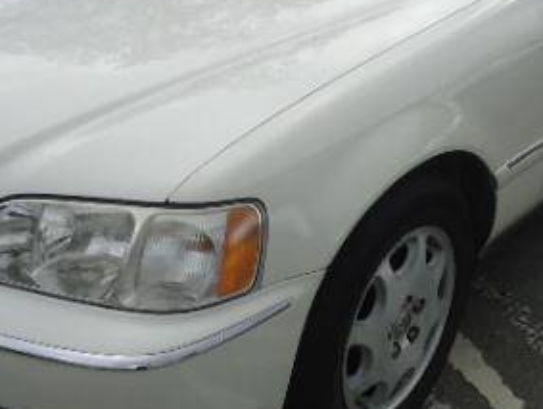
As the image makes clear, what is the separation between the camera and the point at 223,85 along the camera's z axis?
2129mm

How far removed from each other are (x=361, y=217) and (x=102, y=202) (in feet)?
1.88

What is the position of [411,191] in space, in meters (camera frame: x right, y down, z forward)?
(0.32, -0.03, 2.28)

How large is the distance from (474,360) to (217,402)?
4.10ft

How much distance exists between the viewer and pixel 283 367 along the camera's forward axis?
2044 millimetres

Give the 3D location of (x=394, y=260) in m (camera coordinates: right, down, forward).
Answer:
(0.30, 0.13, 2.42)

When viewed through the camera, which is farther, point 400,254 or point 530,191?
point 530,191

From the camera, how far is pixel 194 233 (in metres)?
1.88

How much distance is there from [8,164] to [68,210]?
0.55 feet

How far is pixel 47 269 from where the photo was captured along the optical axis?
1.90 meters

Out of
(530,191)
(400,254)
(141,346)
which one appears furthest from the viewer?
(530,191)

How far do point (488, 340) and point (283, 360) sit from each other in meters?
1.21

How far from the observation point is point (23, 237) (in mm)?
1916

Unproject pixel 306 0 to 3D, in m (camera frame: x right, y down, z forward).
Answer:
(0.09, -0.54, 2.58)

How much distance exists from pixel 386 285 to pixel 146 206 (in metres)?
0.73

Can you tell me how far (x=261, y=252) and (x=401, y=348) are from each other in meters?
0.73

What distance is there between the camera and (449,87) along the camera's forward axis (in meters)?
2.36

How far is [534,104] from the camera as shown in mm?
2726

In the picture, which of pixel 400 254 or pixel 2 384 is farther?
pixel 400 254

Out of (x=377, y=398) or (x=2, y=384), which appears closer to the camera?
(x=2, y=384)

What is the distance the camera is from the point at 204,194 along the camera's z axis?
187 cm

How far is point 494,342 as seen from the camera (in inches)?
120

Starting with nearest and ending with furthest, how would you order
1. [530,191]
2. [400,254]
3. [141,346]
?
[141,346] < [400,254] < [530,191]
